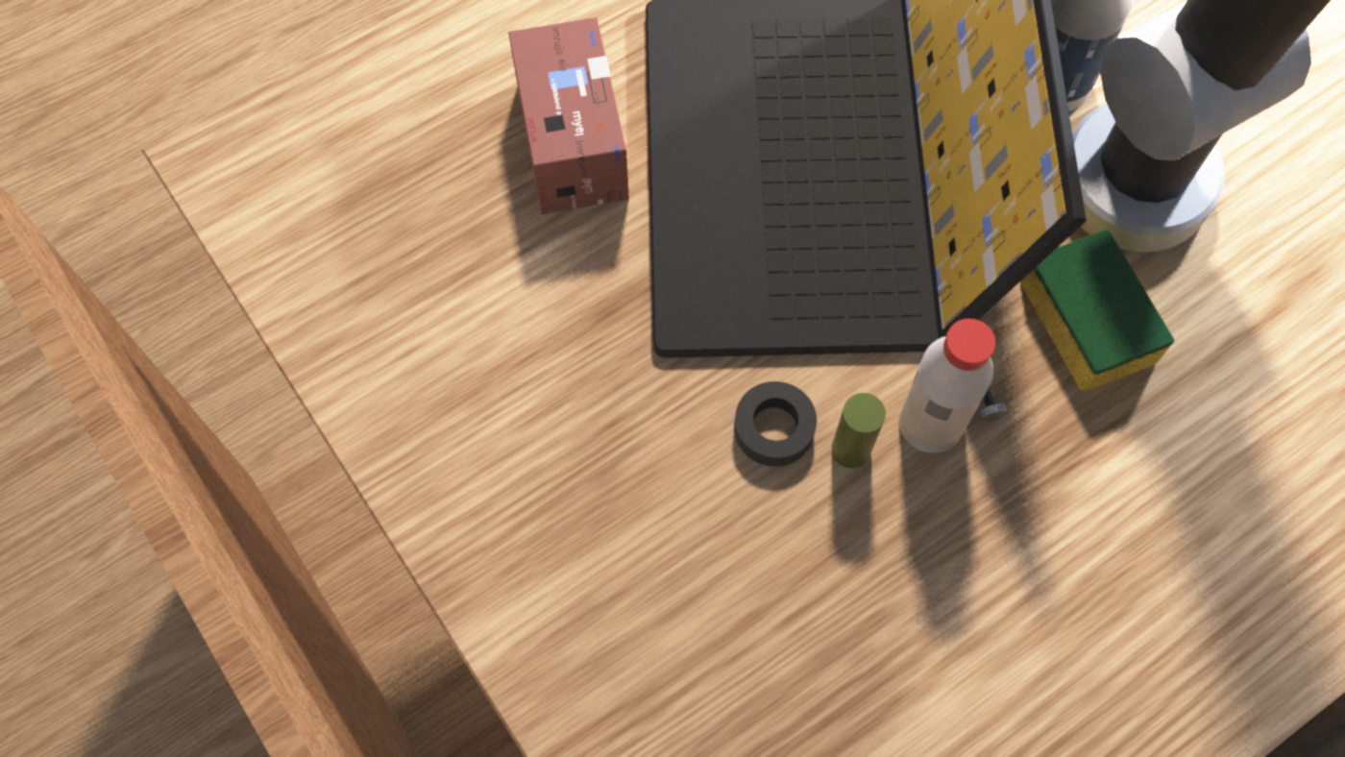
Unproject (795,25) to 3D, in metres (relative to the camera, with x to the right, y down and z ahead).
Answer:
(0.099, -0.282, 1.111)

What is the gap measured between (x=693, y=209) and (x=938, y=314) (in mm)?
198

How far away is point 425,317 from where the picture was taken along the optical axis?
3.361 feet

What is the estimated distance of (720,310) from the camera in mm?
1014

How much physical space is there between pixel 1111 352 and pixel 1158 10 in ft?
1.103

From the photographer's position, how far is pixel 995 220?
93.2 centimetres

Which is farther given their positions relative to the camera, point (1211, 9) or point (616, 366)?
point (616, 366)

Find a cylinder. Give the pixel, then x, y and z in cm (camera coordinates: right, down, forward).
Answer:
[858,429], at (12.2, 3.4, 91.4)

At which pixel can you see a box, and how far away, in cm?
[570, 115], 100.9 cm

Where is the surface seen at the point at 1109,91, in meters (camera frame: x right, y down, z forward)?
(0.298, -0.196, 0.950)

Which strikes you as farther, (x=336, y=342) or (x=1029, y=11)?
(x=336, y=342)

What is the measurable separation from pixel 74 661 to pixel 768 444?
39.43 inches

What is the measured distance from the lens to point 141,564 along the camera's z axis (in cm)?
162.1

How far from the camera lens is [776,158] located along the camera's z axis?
106.3 centimetres

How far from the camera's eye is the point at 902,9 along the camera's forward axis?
1.117 m

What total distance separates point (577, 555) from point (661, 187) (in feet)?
0.950

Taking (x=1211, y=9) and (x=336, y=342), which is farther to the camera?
(x=336, y=342)

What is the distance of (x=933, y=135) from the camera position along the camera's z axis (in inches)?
40.93

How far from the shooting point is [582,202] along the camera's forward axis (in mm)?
1053
